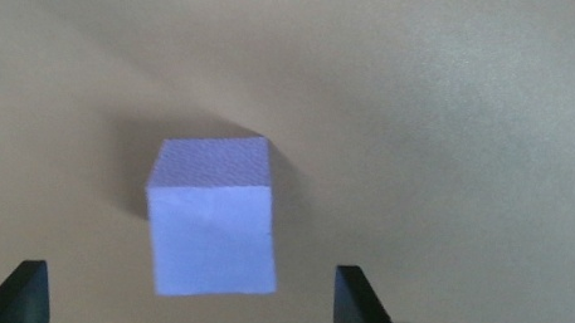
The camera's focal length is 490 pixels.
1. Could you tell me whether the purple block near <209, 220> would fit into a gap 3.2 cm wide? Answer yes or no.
No
